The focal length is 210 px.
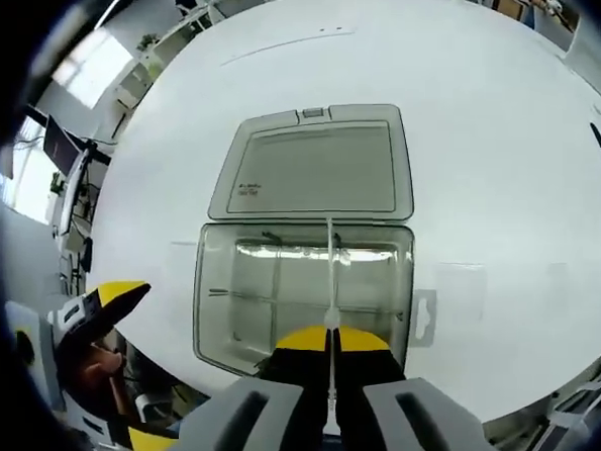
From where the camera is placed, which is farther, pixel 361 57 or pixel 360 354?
pixel 361 57

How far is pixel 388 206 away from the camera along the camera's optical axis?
6.29 inches

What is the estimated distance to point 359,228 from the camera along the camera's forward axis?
0.443 feet

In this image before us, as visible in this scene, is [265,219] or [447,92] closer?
[265,219]

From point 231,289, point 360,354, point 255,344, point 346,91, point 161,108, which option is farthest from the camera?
point 161,108

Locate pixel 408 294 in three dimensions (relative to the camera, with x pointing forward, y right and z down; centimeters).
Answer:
(11.1, 6.4, 4.2)

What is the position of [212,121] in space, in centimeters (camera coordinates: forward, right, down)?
(28.3, -14.0, -16.0)

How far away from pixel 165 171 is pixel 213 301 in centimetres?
24.4

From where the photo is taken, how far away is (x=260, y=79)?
281 mm

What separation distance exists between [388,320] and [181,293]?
8.87 inches

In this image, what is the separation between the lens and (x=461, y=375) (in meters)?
0.109

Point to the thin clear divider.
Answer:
(330,280)

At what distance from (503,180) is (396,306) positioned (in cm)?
17.0

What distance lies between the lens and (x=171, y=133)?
12.76 inches

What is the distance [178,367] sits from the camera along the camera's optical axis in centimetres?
19.7

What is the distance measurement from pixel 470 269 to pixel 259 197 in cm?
19.5

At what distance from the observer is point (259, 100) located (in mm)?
262

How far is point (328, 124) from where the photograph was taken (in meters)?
0.194
